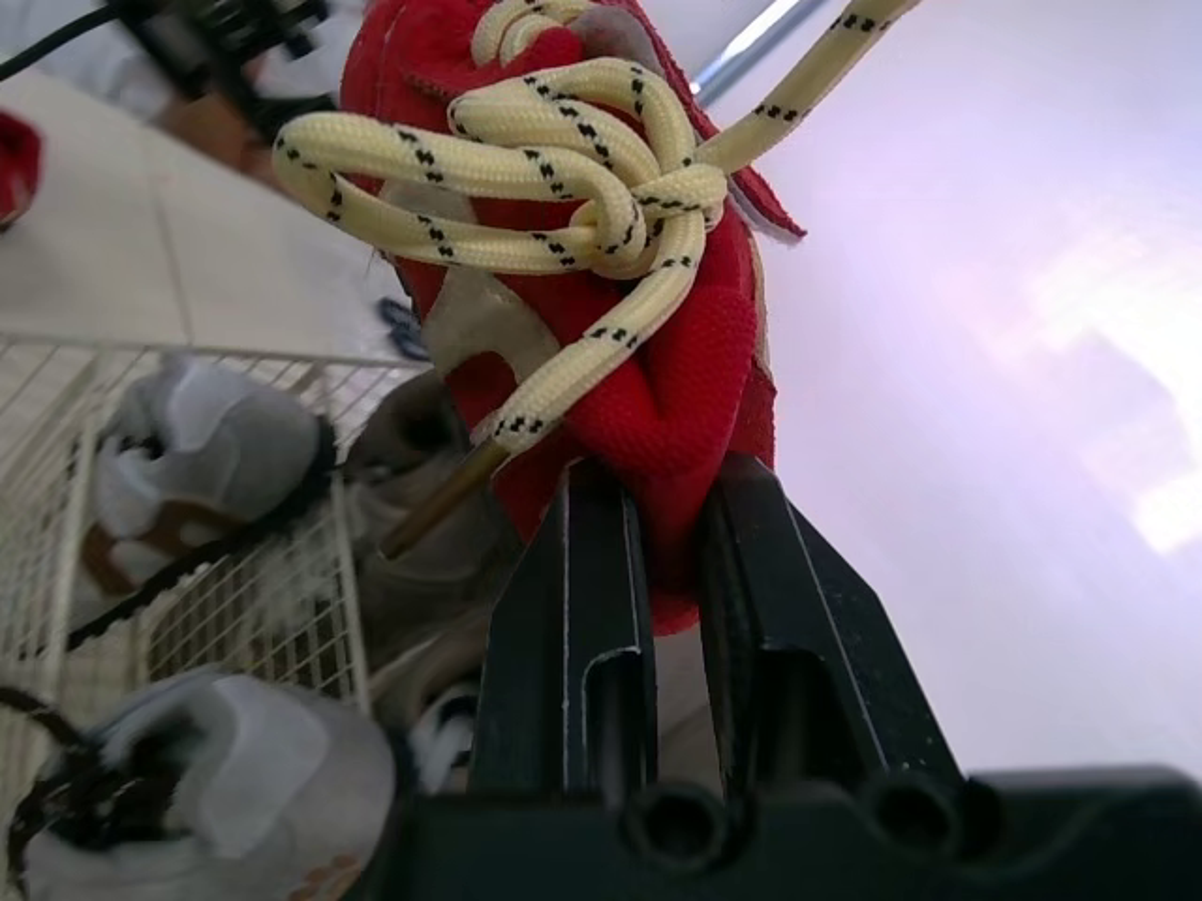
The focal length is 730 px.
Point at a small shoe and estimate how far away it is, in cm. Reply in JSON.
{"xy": [215, 458], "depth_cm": 24.7}
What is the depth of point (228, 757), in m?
0.156
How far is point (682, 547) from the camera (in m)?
0.083
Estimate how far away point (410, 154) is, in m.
0.064
